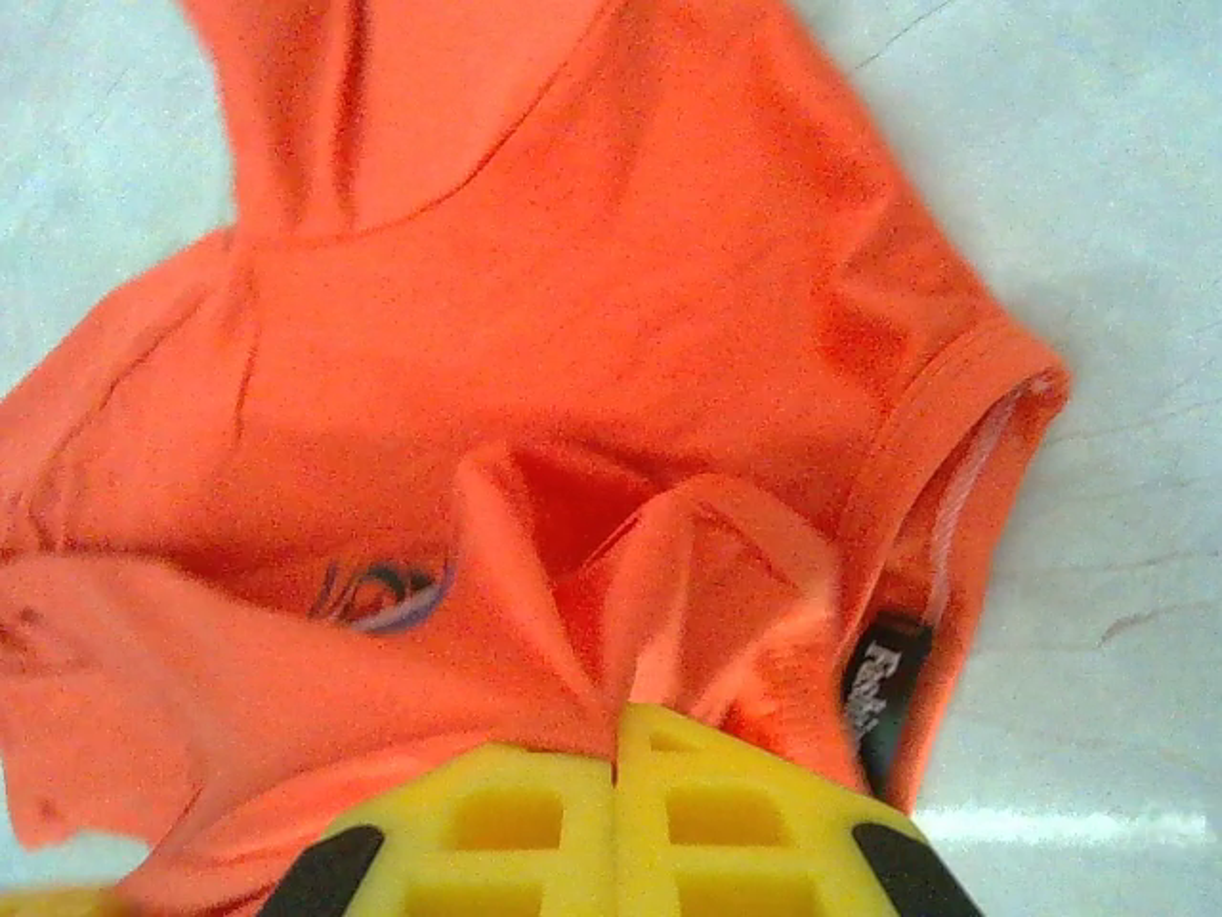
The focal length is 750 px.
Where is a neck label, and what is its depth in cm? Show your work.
Location: (883, 677)
Endpoints: (860, 760), (901, 613)
Span in the image = √((901 − 860)² + (760 − 613)²) = 153 px
Real span ≈ 3.3 cm
Distance = focal length × real span ÷ span in the image = 750 × 3.3 ÷ 153 = 16.2 cm
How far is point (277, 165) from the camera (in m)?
0.230
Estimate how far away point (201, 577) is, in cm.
30.5
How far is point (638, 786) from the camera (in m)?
0.070
